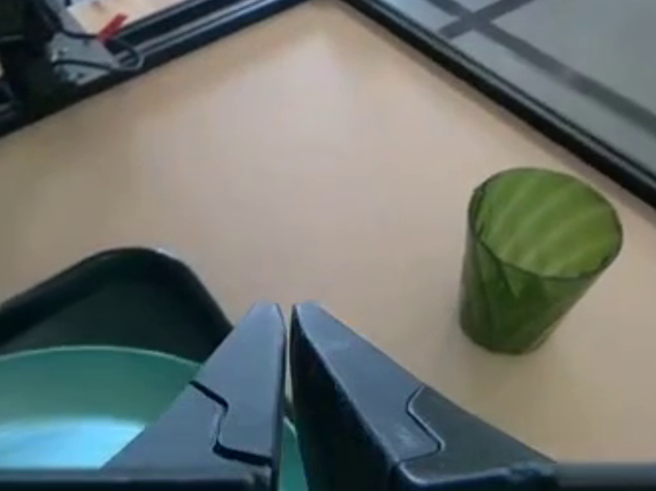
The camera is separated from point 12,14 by 0.547 metres.
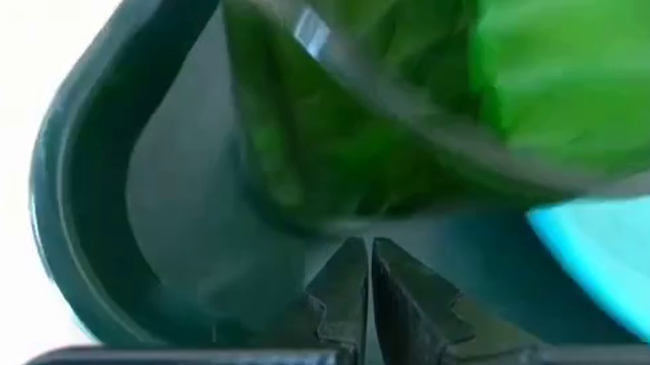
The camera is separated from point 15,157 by 0.165 metres.
